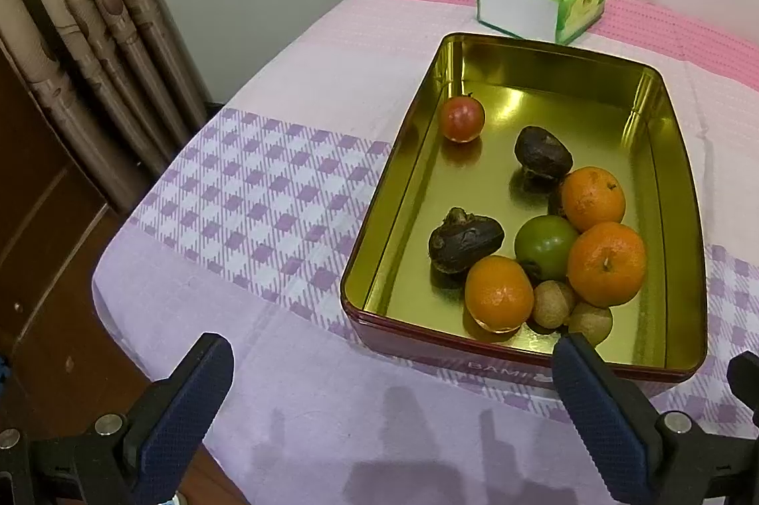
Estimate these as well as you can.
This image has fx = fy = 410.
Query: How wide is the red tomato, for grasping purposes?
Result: I'd say 0.031 m.
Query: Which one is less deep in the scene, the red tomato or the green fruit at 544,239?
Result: The green fruit is closest.
